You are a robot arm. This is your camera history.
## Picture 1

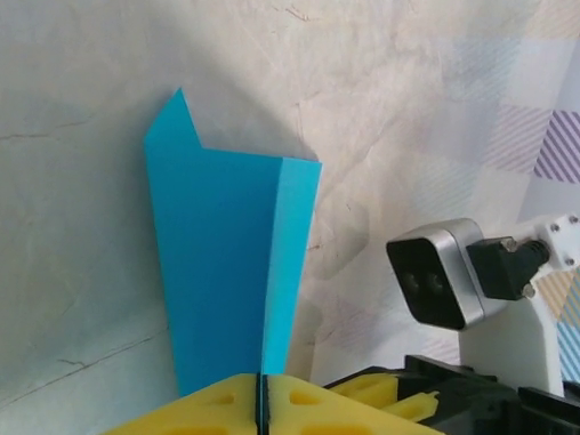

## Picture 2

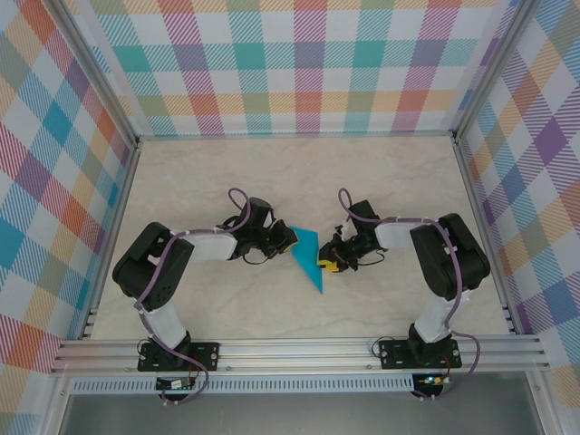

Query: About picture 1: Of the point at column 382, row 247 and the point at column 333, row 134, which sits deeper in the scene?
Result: the point at column 382, row 247
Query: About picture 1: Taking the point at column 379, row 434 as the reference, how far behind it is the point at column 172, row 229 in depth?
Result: 3.6 cm
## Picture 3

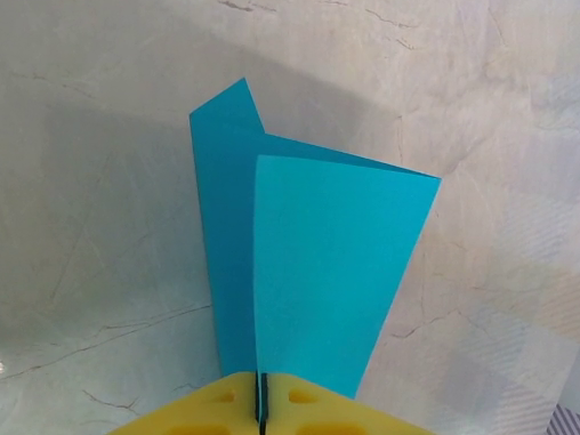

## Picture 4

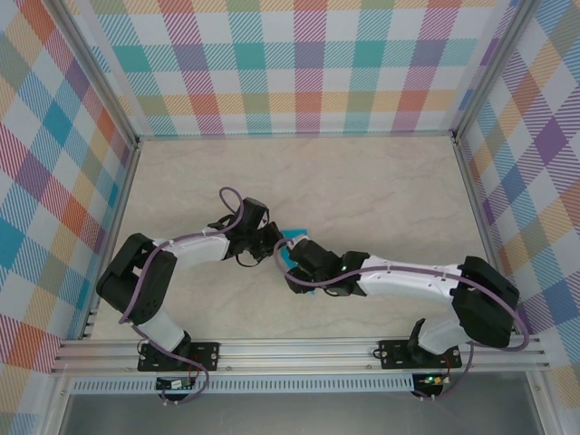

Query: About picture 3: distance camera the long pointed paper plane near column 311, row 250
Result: 14.2 cm
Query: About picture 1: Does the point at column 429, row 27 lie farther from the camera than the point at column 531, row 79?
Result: no
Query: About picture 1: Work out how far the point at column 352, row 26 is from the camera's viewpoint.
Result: 15.0 cm
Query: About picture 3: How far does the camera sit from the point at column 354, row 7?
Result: 13.7 cm
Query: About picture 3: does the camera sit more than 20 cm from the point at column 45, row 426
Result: no
